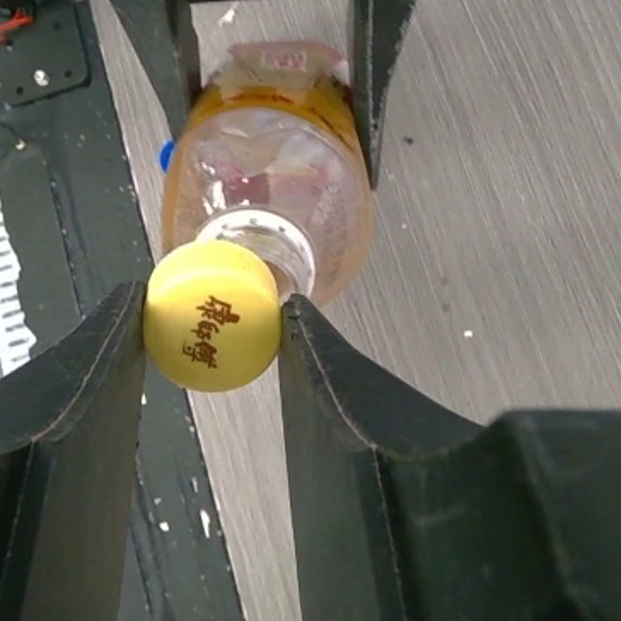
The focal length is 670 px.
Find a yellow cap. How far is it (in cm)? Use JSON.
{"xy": [212, 321], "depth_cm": 13.3}
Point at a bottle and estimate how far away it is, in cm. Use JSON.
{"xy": [268, 202], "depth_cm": 16.8}
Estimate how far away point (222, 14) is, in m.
0.490
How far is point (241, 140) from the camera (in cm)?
17.6
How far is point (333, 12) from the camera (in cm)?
47.5
